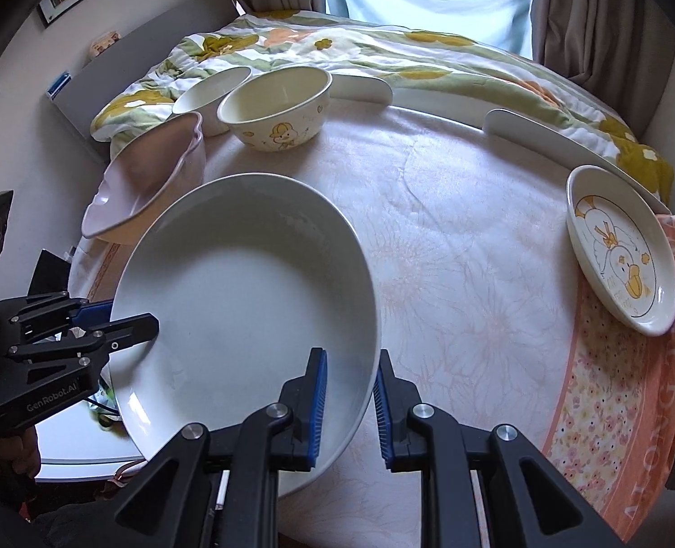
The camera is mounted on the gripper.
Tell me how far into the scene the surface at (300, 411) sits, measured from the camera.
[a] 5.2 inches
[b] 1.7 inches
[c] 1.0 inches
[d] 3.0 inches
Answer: [d]
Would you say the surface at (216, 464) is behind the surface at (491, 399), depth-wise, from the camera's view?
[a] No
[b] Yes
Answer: [a]
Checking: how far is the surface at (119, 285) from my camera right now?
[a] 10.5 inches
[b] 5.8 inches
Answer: [b]
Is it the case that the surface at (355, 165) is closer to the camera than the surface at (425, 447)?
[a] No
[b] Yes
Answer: [a]
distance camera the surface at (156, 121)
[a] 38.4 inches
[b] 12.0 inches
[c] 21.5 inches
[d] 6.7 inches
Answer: [c]
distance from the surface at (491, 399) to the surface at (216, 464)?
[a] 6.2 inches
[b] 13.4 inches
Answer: [a]
